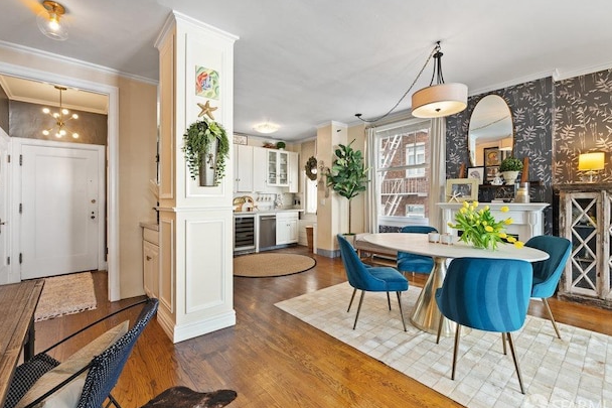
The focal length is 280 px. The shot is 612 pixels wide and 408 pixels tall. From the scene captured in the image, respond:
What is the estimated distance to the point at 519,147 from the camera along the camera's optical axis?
362 centimetres

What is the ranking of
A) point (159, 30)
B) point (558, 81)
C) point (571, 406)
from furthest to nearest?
point (558, 81), point (159, 30), point (571, 406)

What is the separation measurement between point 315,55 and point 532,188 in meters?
3.15

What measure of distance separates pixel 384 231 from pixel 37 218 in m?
5.51

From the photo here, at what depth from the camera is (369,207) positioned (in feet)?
17.3

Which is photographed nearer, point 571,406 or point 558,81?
point 571,406

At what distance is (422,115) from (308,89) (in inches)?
67.6

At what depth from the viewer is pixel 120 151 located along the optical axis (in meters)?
3.12

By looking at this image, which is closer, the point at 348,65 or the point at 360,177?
the point at 348,65

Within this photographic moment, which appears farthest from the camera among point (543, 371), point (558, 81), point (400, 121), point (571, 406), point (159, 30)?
point (400, 121)

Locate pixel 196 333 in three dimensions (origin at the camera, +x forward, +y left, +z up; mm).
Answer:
(2335, 934, -1110)

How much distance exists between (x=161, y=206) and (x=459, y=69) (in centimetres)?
359

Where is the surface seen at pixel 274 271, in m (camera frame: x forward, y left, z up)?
(4.44, 0.51, -1.09)

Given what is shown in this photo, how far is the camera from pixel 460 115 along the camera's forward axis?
4.07 m

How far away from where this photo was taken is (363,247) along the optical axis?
4.98 metres

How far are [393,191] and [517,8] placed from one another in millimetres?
3239

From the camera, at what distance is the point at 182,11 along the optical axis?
218 cm

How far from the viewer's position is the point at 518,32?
8.28ft

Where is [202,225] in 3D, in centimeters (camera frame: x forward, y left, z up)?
(240, 90, -19)

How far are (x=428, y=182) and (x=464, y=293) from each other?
3.16 meters

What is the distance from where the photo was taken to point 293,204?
24.1ft

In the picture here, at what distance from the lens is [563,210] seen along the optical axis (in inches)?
125

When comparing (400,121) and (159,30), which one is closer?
(159,30)
